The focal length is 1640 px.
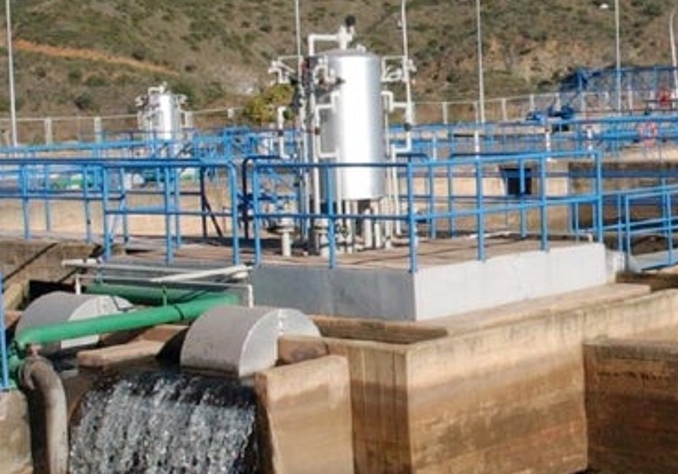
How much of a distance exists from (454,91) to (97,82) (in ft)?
55.1

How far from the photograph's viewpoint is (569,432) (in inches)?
618

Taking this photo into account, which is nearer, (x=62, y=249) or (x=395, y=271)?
(x=395, y=271)

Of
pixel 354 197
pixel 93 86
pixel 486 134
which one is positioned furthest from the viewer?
pixel 93 86

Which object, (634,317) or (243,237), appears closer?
(634,317)

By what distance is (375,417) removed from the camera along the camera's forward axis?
1445cm

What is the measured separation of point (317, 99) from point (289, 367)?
14.5 feet

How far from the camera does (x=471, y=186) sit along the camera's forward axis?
32453 mm

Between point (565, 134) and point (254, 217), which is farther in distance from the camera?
point (565, 134)

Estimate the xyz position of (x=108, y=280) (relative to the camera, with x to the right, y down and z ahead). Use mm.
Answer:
(-2549, 480, 18115)

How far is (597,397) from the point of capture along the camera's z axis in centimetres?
1571

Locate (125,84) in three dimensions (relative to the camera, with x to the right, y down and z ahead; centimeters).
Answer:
(-953, -681, 7277)

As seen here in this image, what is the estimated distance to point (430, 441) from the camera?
47.3 feet

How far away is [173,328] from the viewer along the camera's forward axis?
1674 cm

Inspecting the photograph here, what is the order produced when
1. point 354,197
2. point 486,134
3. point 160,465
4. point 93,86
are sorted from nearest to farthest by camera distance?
point 160,465 → point 354,197 → point 486,134 → point 93,86

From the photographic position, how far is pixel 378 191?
17821 millimetres

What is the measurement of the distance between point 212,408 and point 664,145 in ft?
88.9

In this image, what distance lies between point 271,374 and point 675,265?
317 inches

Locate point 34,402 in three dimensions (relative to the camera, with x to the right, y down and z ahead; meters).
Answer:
(-2.87, 1.56, 15.48)

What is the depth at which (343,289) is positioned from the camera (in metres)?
15.9

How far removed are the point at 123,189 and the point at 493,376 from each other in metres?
6.70

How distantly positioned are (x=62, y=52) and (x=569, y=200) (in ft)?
208

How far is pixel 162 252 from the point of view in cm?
1906
